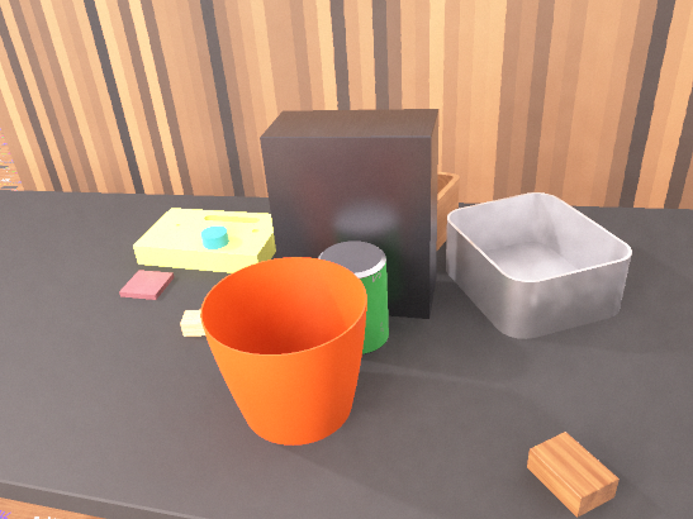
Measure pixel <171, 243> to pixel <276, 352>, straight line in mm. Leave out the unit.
297

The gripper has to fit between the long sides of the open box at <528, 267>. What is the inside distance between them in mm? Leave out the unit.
145

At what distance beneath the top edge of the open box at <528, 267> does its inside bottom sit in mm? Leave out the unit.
73

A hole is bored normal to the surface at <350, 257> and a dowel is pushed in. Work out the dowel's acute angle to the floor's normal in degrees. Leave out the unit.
0

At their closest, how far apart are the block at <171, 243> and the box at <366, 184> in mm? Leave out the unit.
55

